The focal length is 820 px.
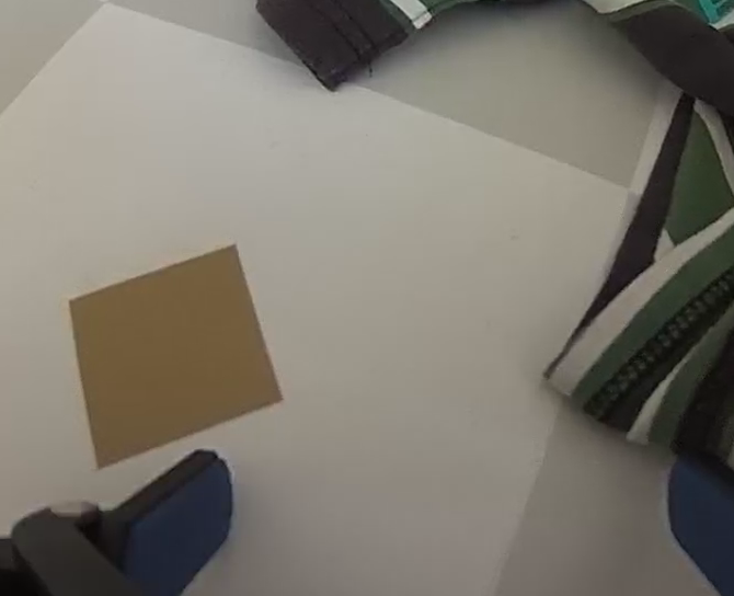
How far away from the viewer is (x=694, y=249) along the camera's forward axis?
0.171 m

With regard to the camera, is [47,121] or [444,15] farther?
[444,15]

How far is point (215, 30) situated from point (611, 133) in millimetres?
123

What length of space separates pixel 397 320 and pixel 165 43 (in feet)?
0.376

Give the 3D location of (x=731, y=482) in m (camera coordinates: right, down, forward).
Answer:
(0.056, 0.029, 0.116)

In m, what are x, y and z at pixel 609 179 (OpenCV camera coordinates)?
(0.067, -0.033, 0.216)

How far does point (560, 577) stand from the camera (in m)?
0.161

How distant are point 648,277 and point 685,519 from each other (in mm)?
63

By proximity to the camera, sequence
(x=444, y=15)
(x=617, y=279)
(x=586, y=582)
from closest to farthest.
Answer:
(x=586, y=582) < (x=617, y=279) < (x=444, y=15)

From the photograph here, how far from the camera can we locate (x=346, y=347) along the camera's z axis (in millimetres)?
185

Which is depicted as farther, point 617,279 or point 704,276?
point 617,279

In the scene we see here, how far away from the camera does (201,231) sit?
0.654 feet

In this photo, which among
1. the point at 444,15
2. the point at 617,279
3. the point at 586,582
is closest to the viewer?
the point at 586,582

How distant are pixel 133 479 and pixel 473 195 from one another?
11.0 centimetres

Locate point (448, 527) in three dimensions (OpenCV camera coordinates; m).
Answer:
(0.016, 0.048, 0.166)

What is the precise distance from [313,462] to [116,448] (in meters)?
0.043

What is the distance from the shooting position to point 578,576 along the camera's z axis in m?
0.161

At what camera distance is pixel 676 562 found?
16.3 cm

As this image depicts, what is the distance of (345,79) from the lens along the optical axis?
8.99 inches

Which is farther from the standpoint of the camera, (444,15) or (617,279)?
(444,15)

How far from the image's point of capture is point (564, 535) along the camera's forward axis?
0.165 meters

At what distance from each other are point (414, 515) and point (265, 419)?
0.038 meters

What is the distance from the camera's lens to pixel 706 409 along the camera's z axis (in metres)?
0.158
